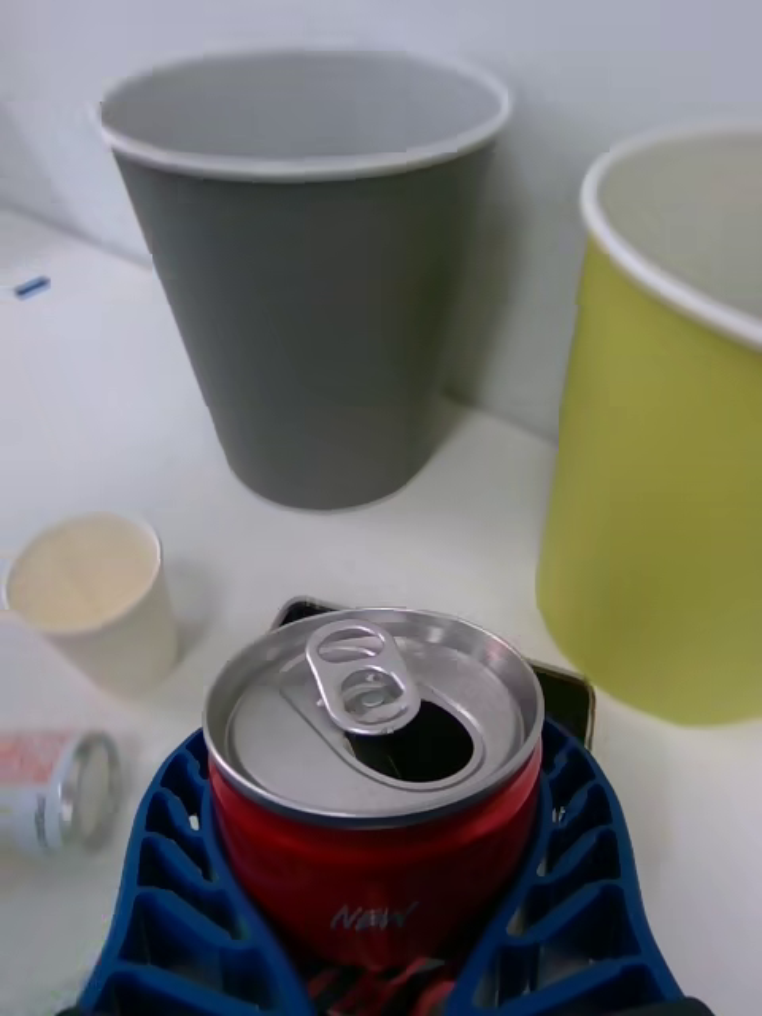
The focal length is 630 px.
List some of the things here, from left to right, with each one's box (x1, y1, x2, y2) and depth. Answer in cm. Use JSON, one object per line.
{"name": "white and pink can", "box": [0, 730, 121, 856], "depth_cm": 25.4}
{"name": "white paper cup", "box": [5, 513, 178, 695], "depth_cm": 32.5}
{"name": "small blue object", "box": [13, 276, 51, 300], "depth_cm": 64.0}
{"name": "gray paper bucket", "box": [100, 49, 511, 510], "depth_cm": 25.8}
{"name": "black smartphone", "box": [273, 597, 595, 748], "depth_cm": 29.4}
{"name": "yellow paper bucket", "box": [537, 125, 762, 724], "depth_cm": 25.8}

